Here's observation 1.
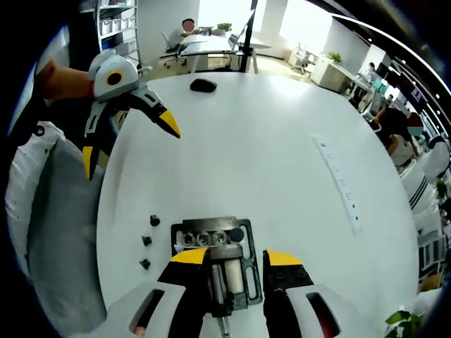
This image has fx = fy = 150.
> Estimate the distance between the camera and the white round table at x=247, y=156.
0.328 metres
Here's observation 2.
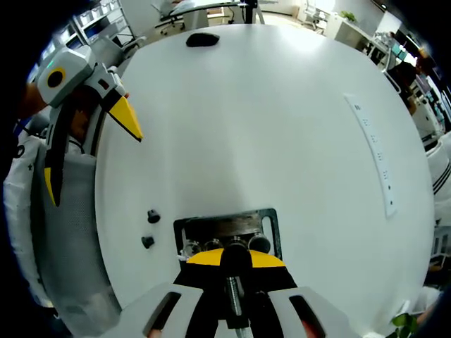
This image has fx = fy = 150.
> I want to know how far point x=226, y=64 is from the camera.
0.257 metres
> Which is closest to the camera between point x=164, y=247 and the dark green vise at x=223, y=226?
the dark green vise at x=223, y=226
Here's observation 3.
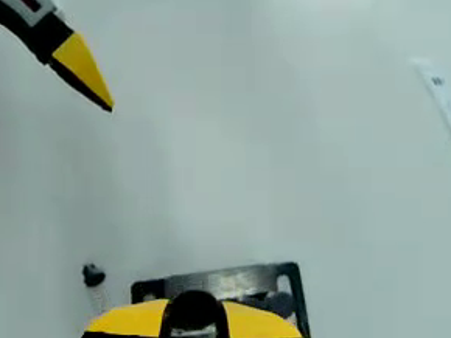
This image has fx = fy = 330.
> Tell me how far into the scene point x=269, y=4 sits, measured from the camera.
0.412 metres
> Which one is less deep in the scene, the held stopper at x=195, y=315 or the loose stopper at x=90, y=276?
the held stopper
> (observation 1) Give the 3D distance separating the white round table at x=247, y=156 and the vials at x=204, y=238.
0.203 metres
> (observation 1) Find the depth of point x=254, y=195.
0.283 metres
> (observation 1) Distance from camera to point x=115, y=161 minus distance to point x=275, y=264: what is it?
0.203 metres
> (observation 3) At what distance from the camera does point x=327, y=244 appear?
0.280 metres
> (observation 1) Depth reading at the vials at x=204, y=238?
0.191 metres
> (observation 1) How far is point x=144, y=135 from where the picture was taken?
0.328 metres
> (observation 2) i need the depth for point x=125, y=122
0.105 metres
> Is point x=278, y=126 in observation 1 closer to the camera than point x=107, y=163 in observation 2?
no
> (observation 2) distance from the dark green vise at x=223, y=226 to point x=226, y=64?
0.323 metres
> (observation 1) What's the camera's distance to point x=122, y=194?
0.248 metres
